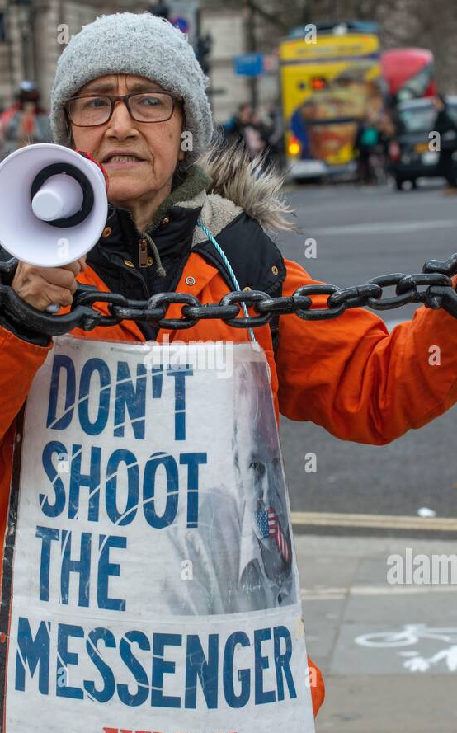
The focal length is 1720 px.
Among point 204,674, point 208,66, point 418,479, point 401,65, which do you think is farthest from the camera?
point 401,65

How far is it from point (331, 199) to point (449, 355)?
31268 millimetres

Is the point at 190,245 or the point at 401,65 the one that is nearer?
the point at 190,245

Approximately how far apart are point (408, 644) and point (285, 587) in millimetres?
2873

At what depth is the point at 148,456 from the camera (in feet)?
7.85

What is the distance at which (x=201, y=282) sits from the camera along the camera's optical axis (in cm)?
259

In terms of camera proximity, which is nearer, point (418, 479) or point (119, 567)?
point (119, 567)

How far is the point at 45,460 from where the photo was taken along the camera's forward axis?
8.00 feet

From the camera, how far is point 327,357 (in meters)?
2.69

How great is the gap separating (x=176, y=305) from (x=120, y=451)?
0.25 m

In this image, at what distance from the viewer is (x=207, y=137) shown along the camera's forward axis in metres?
2.76

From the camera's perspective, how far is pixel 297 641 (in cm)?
247

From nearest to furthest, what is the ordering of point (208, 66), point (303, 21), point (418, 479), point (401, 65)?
1. point (418, 479)
2. point (208, 66)
3. point (401, 65)
4. point (303, 21)

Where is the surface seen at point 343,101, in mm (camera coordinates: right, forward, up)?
(2946, 44357, 6803)

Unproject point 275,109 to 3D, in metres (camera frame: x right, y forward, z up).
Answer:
(1.49, 55.57, 8.27)

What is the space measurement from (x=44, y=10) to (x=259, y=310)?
62.2 m

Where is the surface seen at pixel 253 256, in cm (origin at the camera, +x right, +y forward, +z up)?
(4, 266, 17)

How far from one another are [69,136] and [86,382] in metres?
0.48

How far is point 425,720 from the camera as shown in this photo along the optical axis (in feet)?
15.0

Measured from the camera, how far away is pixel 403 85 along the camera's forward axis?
5317cm

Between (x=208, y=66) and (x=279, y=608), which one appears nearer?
(x=279, y=608)

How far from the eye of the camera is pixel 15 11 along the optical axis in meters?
57.5

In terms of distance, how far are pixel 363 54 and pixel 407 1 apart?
3482 cm
